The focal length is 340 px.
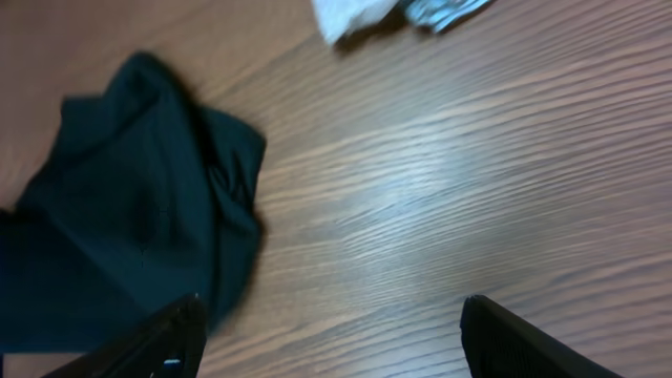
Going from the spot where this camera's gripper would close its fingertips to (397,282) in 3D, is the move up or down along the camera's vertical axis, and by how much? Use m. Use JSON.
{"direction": "down", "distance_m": 0.053}

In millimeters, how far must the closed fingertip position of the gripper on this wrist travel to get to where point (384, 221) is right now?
230

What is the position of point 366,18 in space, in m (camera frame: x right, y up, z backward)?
(0.029, 0.146, -0.293)

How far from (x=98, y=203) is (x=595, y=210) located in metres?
0.513

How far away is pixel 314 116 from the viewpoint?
34.7cm

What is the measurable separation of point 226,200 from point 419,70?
0.234 m

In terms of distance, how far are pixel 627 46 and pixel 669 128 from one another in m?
0.072

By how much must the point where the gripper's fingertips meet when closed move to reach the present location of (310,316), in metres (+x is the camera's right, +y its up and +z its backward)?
(-0.022, -0.093, -0.240)

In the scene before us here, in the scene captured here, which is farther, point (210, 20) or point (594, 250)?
point (210, 20)

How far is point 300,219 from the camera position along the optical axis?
34.5 cm

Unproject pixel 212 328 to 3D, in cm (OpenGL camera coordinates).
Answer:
(-12.8, -15.0, -36.1)

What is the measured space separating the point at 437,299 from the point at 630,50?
0.840 feet

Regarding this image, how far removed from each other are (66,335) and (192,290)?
186 millimetres

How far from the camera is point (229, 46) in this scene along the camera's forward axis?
1.259 ft

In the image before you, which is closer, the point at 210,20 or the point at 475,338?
the point at 475,338

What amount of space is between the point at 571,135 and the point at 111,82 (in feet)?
1.644

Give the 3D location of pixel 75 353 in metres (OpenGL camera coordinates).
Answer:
(-0.307, -0.198, -0.401)

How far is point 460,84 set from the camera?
1.005ft

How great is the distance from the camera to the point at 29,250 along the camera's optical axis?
41.9 centimetres

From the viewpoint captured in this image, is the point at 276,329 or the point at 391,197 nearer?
the point at 391,197

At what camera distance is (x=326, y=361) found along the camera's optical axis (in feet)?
1.075

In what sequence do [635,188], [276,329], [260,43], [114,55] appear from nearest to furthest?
[635,188] → [276,329] → [260,43] → [114,55]

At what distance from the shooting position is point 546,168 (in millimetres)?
282

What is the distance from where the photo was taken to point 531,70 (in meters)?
0.290

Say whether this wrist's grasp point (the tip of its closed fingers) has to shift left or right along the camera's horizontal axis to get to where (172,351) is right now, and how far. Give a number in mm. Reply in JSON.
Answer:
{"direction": "left", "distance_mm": 36}

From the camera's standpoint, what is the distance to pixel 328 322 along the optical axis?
1.080 ft

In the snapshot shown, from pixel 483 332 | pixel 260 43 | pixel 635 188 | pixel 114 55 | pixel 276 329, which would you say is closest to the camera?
pixel 483 332
